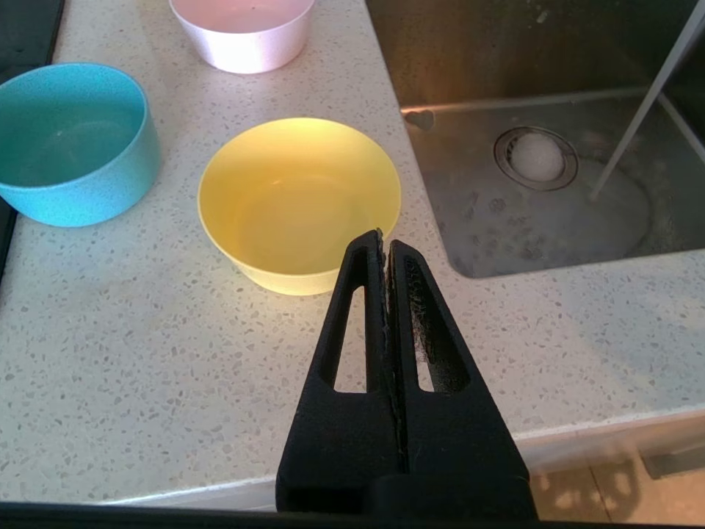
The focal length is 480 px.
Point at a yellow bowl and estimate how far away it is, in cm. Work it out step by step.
Position in the image: (299, 198)
Edges: (232, 261), (364, 134)
Apparent size = sqrt((364 - 232)**2 + (261 - 134)**2) = 183 px
Physical size ~ 12.0 cm
Depth = focal length * physical size / apparent size = 480 * 12.0 / 183 = 31.5 cm
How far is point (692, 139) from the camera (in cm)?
64.7
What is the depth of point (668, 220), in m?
0.582
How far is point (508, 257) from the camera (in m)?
0.552
